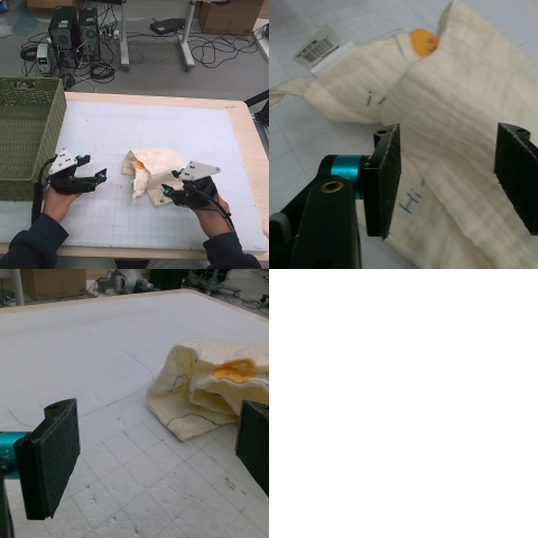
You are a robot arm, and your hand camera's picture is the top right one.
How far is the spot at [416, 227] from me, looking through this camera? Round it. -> The camera is 0.15 m from the spot at [416, 227].
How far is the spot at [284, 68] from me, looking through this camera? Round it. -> The camera is 0.21 m from the spot at [284, 68].
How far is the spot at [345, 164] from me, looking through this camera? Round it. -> The camera is 0.08 m from the spot at [345, 164].
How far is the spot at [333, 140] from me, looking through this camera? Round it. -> The camera is 0.18 m from the spot at [333, 140].
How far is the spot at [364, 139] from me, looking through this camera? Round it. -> The camera is 0.18 m from the spot at [364, 139].
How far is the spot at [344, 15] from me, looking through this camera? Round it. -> The camera is 0.26 m from the spot at [344, 15].
